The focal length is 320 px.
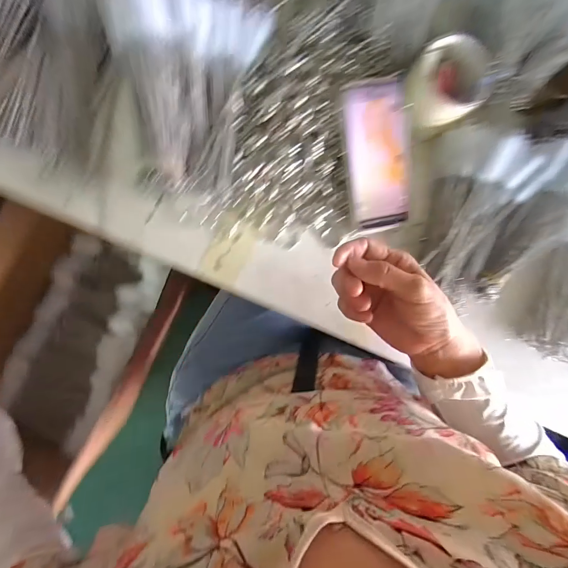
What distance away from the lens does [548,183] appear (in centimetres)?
37.8

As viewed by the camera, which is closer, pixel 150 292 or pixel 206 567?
pixel 206 567

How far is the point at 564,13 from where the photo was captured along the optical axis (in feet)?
1.15

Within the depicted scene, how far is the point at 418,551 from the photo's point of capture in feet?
0.53

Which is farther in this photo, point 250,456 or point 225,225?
point 225,225

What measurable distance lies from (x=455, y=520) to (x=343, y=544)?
6.5cm

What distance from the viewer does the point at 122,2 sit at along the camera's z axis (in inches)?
11.94

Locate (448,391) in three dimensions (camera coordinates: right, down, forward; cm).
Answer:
(14.5, 9.5, 28.1)

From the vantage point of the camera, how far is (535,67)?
384mm

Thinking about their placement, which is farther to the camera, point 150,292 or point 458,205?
point 150,292

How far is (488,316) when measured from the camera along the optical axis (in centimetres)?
44.7

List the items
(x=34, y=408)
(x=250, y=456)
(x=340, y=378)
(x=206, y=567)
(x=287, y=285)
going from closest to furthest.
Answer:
(x=206, y=567) < (x=250, y=456) < (x=340, y=378) < (x=287, y=285) < (x=34, y=408)

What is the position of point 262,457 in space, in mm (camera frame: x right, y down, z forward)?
(-15, 122, 224)

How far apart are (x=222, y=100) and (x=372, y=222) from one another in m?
0.22

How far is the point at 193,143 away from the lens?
1.129ft

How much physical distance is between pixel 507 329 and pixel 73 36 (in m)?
0.62

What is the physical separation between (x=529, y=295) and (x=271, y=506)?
42.5 cm

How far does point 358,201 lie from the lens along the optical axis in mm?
378

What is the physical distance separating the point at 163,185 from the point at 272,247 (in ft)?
0.45

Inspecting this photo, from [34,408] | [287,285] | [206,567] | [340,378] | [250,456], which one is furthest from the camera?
[34,408]

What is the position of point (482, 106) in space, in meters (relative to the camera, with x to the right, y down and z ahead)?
(0.252, -0.225, 0.404)

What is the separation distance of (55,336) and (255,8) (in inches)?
31.79

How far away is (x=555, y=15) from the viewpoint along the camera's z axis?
0.35m
